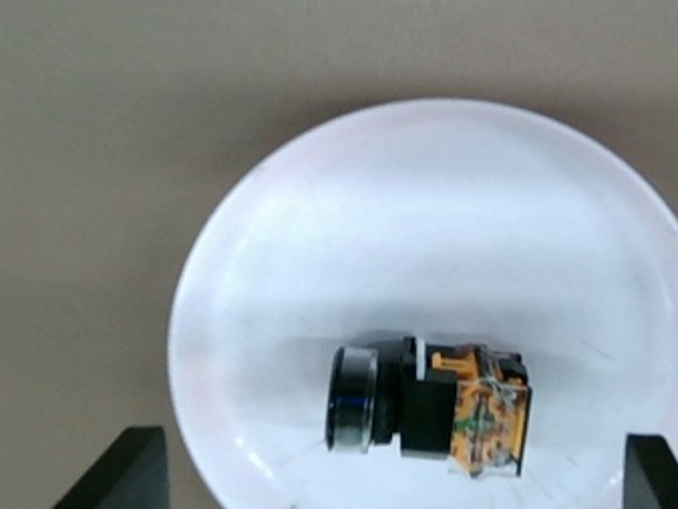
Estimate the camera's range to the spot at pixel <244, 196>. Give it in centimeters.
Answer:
25.9 cm
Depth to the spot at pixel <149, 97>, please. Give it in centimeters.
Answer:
27.3 cm
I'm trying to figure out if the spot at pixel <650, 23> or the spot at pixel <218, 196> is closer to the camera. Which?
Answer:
the spot at pixel <650, 23>
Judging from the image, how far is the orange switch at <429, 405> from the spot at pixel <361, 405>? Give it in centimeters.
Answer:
2.2 cm
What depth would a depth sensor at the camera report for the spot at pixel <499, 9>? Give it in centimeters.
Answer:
24.6 cm
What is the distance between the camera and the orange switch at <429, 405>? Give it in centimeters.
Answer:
25.9 cm
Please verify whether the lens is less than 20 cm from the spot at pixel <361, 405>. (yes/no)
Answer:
no
